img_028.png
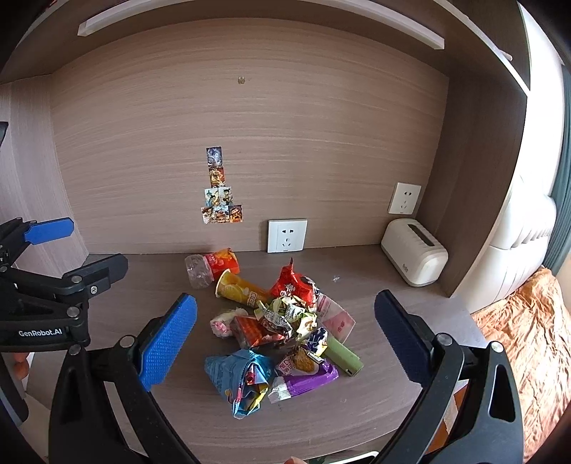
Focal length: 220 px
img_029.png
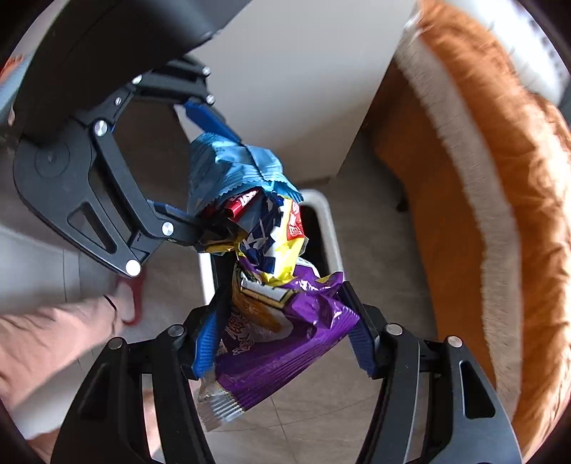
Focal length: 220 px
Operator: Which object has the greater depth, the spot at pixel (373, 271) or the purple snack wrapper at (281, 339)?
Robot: It would be the spot at pixel (373, 271).
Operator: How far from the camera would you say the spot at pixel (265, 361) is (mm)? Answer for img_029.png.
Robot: That's 75 millimeters.
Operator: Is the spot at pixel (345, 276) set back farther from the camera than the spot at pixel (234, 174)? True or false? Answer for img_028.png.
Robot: True.
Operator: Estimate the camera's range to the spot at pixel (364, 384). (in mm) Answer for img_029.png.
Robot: Looks like 518 millimeters.
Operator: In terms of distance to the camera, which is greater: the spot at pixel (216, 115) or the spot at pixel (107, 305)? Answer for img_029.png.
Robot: The spot at pixel (107, 305) is further away.
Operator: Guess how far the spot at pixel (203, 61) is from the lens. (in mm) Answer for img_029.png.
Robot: Its depth is about 188 millimeters.
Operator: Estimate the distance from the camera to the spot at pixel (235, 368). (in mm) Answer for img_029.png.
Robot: Estimated at 77 millimeters.
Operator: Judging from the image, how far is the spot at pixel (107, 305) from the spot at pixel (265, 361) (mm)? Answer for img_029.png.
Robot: 552 millimeters or so.
